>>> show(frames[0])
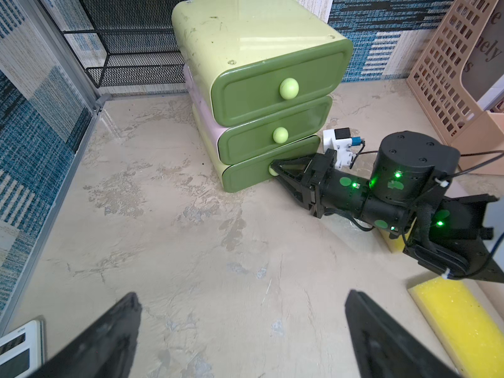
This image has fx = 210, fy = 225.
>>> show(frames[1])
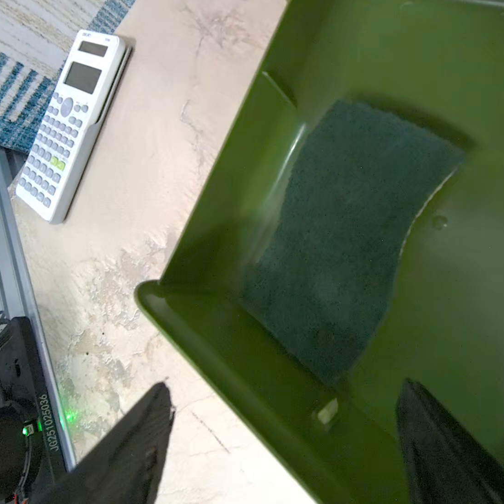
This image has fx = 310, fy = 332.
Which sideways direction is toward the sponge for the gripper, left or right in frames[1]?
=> right
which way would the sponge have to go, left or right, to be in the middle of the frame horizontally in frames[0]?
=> left
